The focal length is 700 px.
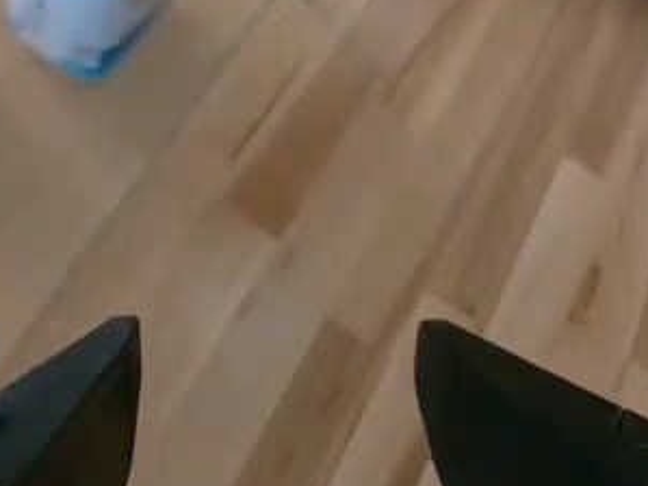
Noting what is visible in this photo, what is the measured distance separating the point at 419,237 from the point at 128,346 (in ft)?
1.134

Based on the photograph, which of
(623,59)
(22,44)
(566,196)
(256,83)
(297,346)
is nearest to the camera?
(22,44)

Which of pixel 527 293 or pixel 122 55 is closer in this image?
pixel 122 55

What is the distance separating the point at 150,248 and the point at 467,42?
0.865ft

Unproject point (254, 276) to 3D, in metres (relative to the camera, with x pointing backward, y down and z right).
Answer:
(-0.379, 0.018, -0.039)

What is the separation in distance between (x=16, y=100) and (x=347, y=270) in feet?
0.765

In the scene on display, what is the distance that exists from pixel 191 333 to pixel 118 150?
16.2 cm

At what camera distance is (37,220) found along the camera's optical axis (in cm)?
19.7

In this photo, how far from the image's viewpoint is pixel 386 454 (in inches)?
15.03

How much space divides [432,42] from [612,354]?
22.7 centimetres

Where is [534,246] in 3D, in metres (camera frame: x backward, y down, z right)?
(-0.459, 0.002, 0.129)

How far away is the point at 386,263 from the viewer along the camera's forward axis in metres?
0.414

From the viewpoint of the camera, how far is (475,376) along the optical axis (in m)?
0.090

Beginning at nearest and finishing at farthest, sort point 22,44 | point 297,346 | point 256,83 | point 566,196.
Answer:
point 22,44 → point 297,346 → point 256,83 → point 566,196

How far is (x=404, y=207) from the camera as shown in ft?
1.408

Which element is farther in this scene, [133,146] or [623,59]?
[623,59]

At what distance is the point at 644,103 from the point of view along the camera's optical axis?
0.535 m

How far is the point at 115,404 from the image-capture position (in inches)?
3.35

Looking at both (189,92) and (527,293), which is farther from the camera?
(527,293)

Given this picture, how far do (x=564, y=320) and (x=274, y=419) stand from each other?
19.8cm

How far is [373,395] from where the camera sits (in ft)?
1.272

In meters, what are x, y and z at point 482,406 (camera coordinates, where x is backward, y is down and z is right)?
(-0.088, 0.020, 0.019)

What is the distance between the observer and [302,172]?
0.409m
